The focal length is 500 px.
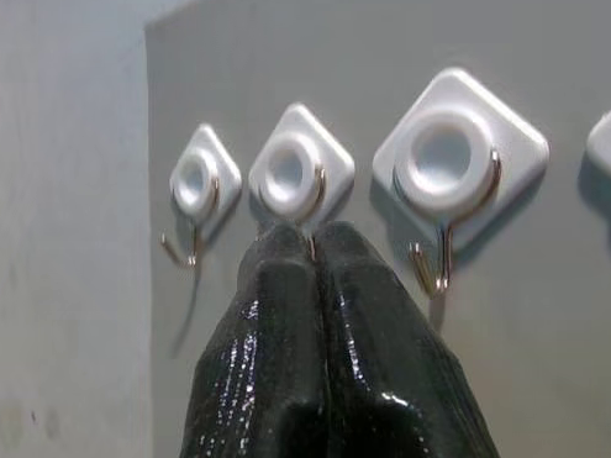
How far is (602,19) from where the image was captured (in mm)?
125

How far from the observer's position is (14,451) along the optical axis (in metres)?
0.427

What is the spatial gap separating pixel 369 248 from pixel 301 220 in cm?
10.1

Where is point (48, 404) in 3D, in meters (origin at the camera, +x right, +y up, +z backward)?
(-0.196, -0.134, -0.374)

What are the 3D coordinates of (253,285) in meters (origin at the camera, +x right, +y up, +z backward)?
(-0.008, -0.008, -0.073)

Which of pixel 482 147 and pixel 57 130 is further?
pixel 57 130

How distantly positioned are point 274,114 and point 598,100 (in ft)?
0.375

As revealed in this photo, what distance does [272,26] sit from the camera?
202 millimetres

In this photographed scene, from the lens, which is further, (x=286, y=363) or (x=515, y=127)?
(x=515, y=127)

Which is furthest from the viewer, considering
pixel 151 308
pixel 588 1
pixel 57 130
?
pixel 57 130

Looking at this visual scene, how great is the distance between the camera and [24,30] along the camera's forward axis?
1.270ft

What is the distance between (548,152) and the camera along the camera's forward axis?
133 millimetres

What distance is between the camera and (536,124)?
0.135 meters

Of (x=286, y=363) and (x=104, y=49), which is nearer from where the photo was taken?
(x=286, y=363)

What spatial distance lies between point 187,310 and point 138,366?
0.206ft

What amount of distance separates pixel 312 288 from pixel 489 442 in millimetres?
29

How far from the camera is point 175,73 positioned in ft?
0.814

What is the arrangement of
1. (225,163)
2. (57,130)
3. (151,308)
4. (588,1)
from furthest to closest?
(57,130), (151,308), (225,163), (588,1)

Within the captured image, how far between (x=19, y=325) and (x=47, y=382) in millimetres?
73

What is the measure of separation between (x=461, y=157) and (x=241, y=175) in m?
0.101

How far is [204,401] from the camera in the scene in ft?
0.197

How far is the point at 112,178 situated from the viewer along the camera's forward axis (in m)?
0.299

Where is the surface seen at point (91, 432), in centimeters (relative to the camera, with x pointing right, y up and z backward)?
(-14.0, -13.3, -32.4)
